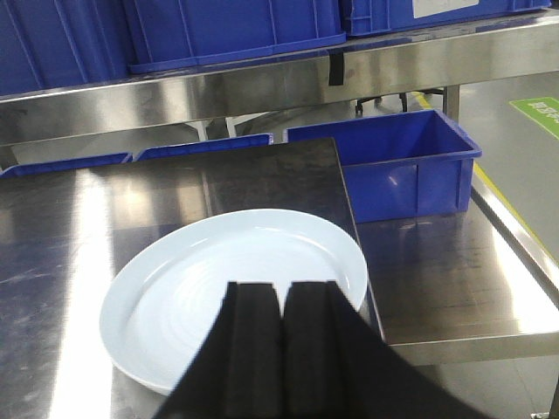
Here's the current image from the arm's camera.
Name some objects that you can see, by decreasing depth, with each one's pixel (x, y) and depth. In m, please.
blue plastic bin: [420, 163], 1.091 m
blue plastic bin: [167, 34], 0.658 m
blue plastic bin: [44, 44], 0.588 m
white oval plate: [156, 313], 0.313 m

